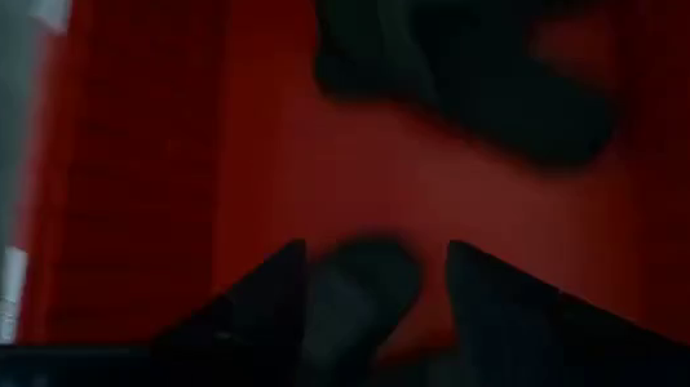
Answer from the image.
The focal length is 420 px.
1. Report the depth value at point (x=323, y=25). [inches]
Approximately 15.7 in.
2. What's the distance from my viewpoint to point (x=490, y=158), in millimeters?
Approximately 385 mm.
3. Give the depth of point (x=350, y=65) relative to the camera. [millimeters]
Approximately 411 mm.
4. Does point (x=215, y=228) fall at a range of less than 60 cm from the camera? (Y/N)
Y.
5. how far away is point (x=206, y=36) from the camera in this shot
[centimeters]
Approximately 44.5 cm.
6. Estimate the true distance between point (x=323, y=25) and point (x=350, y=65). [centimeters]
Approximately 4.6 cm.
